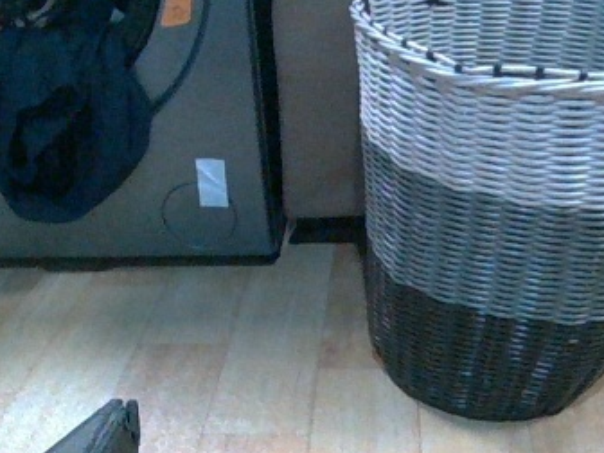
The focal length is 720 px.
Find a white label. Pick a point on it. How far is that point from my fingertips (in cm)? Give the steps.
Where the fingertips would meet: at (411, 412), depth ≈ 10.0 cm
White label: at (213, 169), depth ≈ 101.6 cm
Forward = object depth - fingertip depth = 101.6 - 10.0 = 91.6 cm
Right of the fingertips ≈ -20.9 cm
Down from the fingertips ≈ -13.9 cm
Straight-line distance = √(forward² + right² + down²) = √(91.6² + (-20.9)² + (-13.9)²) = 95.0 cm
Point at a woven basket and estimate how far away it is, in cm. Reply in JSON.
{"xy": [552, 121], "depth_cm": 61.9}
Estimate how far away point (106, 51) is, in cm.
92.5
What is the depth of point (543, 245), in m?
0.69
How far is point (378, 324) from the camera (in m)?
0.86
